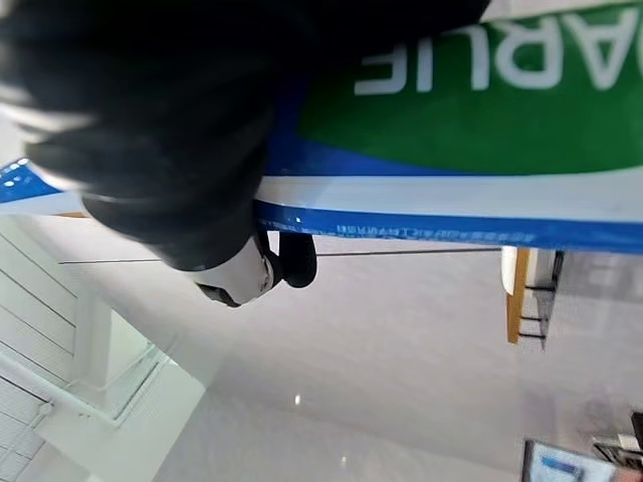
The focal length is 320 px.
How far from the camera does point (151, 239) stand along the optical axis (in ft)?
0.27

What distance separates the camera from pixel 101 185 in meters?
0.07

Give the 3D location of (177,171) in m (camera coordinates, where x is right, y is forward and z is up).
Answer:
(-0.027, 0.065, 0.018)

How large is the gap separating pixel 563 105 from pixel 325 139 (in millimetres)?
52

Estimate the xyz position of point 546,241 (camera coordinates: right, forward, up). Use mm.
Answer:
(52, 69, 3)

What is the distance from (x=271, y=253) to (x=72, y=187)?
71 mm

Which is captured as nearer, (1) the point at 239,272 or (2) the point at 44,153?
(2) the point at 44,153

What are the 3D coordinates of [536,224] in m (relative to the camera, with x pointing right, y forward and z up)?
(0.050, 0.069, 0.007)

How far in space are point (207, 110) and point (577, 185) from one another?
7.6 cm

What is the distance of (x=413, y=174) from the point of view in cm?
8.0

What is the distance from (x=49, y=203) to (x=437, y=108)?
4.70 inches

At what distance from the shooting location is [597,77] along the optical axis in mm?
62

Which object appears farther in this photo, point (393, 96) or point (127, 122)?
point (393, 96)

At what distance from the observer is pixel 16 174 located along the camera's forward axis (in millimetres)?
107

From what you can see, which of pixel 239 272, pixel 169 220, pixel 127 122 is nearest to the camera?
pixel 127 122

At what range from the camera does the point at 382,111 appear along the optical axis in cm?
7.9

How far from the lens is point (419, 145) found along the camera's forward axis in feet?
0.25

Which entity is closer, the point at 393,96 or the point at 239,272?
the point at 393,96

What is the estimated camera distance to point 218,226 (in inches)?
3.31

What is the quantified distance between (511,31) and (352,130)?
0.04 metres

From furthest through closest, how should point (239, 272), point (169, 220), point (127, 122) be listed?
point (239, 272), point (169, 220), point (127, 122)

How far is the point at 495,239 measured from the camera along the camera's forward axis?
0.08 metres

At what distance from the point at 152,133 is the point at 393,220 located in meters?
0.06
